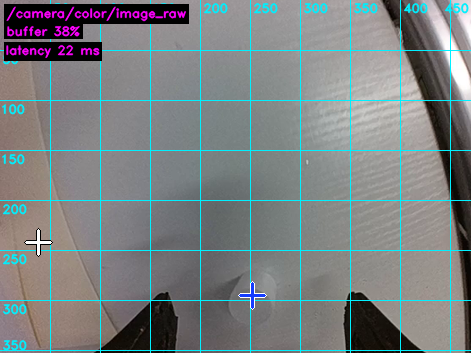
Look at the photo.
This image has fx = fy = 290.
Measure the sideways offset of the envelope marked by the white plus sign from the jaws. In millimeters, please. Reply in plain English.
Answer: About 142 mm to the left, I think.
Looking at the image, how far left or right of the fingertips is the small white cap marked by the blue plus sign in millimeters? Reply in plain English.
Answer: My estimate is 4 mm to the left.
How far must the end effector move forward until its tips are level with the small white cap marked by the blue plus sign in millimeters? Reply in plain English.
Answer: About 17 mm, forward only.
